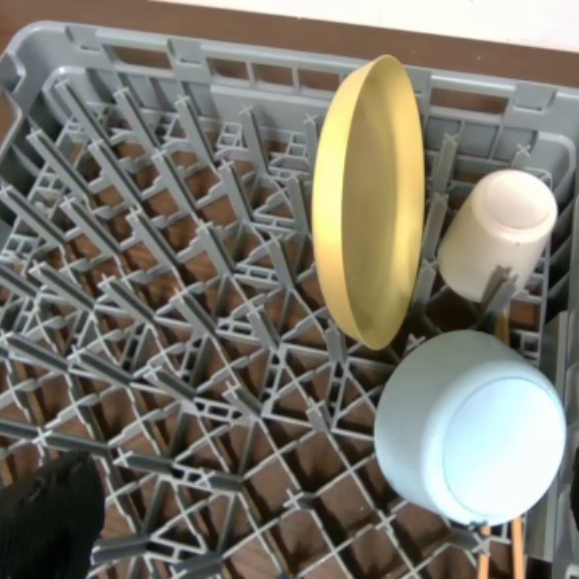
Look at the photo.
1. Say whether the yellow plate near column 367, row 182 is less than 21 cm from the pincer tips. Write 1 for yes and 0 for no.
0
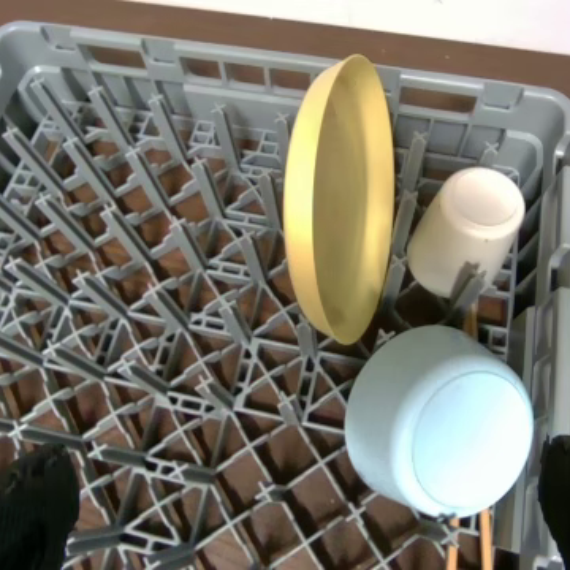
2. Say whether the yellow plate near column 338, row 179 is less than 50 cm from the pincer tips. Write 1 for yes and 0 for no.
1
